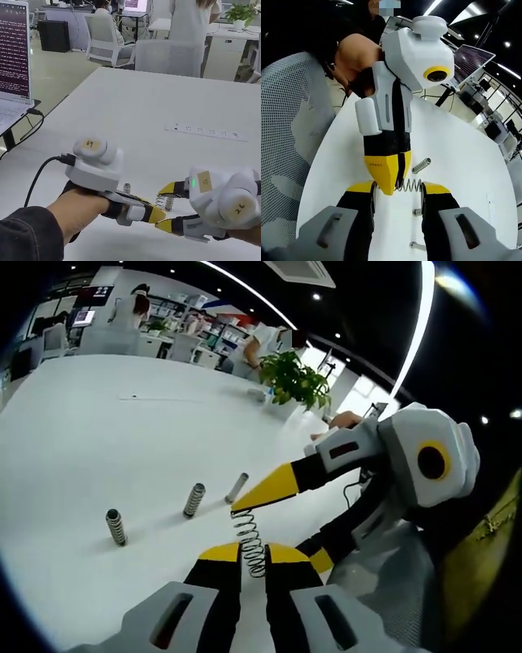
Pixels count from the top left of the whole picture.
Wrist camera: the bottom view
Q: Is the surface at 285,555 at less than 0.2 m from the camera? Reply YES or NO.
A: YES
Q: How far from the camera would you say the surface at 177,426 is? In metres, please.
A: 0.352 m
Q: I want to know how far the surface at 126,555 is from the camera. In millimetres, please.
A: 123 mm
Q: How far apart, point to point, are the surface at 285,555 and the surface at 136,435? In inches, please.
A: 12.5 in
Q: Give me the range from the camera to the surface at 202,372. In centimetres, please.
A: 90.1 cm
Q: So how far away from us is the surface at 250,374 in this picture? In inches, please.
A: 55.4 in
